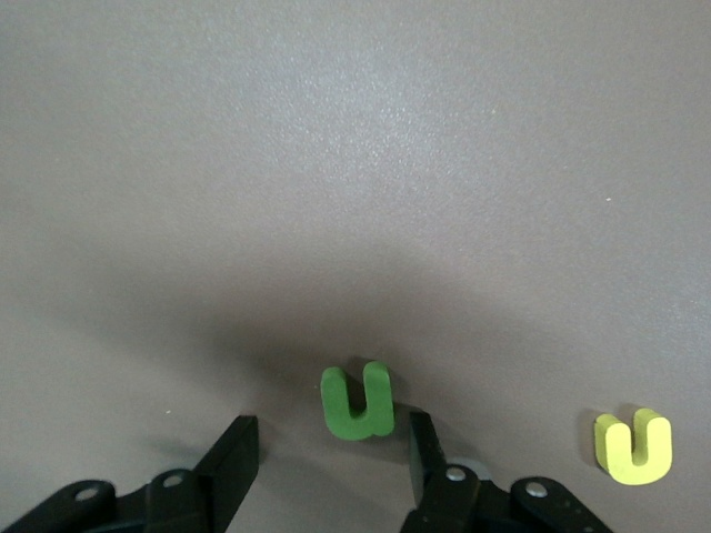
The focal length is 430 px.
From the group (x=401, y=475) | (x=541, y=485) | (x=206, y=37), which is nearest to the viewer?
(x=541, y=485)

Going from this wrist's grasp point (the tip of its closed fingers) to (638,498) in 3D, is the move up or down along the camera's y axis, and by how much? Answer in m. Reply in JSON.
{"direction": "down", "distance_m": 0.022}

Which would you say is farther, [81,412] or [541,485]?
[81,412]

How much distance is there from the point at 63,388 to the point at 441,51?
0.168 m

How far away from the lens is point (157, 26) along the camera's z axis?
133mm

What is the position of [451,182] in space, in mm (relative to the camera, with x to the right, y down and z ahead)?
(30, -29, 142)

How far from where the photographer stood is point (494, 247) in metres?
0.145

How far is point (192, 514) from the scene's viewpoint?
9.1 cm

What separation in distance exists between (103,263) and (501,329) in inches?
5.34

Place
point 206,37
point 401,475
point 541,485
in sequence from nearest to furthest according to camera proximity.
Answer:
point 541,485
point 206,37
point 401,475

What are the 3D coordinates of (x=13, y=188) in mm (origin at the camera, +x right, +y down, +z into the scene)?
(-111, -27, 137)

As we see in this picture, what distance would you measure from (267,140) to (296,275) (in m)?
0.045

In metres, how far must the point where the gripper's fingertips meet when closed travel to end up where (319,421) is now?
0.017

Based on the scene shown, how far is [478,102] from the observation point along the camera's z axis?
0.139 m

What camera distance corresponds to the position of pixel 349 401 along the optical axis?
14.9 cm

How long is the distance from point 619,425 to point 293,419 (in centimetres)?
11.2

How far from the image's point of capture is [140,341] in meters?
0.145

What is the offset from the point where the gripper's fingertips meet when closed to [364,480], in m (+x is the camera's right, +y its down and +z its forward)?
(0.012, 0.013, -0.010)

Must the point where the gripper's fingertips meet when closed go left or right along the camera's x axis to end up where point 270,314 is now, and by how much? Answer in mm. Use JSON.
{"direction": "left", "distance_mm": 19}

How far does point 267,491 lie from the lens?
0.503ft

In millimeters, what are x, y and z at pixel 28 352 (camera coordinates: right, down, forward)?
(-112, 27, 144)

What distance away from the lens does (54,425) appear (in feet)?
0.483

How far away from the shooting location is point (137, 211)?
0.139 meters

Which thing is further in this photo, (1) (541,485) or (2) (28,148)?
(2) (28,148)

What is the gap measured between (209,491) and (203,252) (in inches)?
2.82

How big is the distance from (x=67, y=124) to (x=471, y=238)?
135 millimetres
